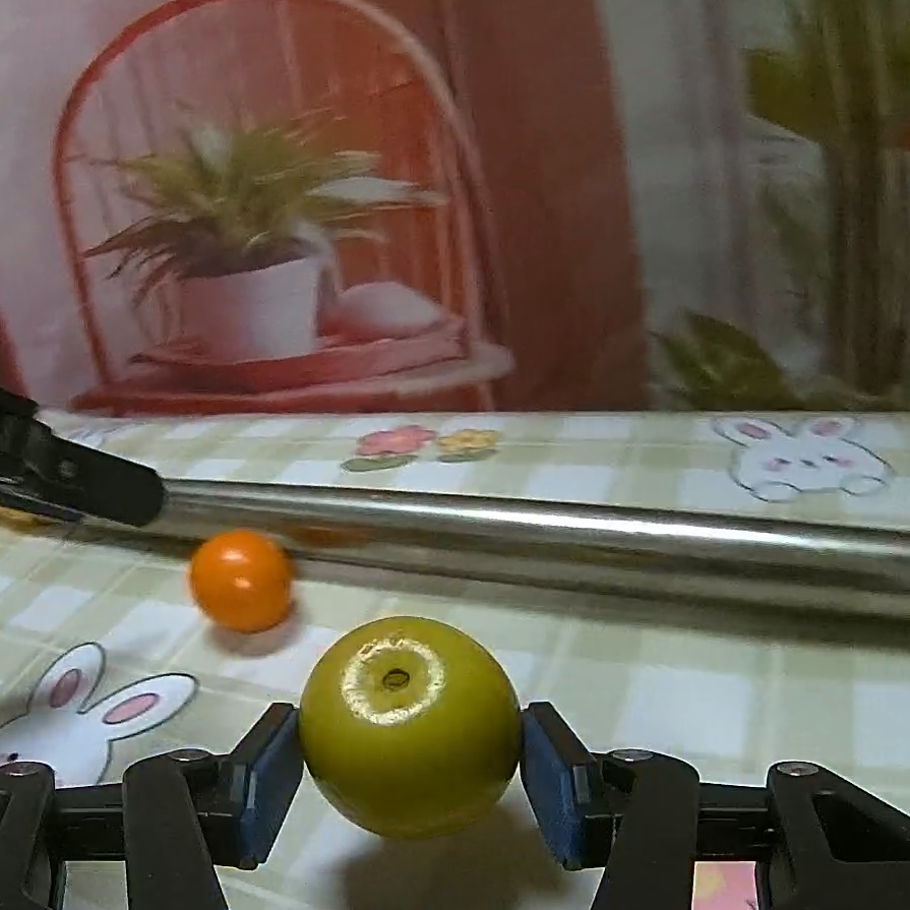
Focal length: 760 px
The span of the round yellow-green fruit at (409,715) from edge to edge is four centimetres.
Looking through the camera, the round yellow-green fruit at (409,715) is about thirteen centimetres away.
